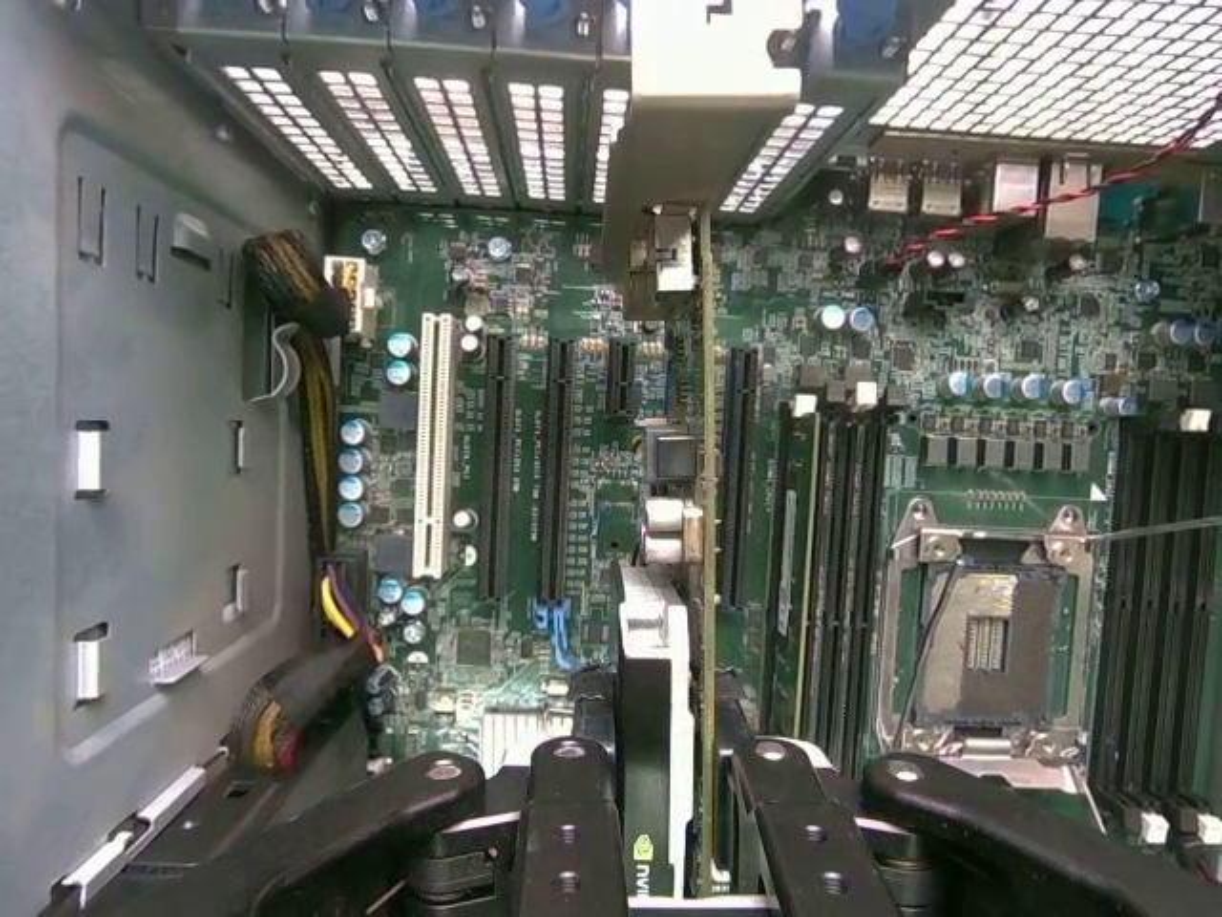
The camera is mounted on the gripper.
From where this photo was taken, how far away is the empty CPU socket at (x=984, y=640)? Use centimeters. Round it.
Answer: About 27 centimeters.
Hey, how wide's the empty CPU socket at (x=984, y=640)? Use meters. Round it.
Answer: About 0.08 meters.
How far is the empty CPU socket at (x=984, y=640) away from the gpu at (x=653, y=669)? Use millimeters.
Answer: About 195 millimeters.
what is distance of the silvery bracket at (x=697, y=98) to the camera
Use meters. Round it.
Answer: About 0.09 meters.
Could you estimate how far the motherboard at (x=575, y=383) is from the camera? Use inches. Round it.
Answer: About 10 inches.
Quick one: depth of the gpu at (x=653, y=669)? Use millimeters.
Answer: About 123 millimeters.
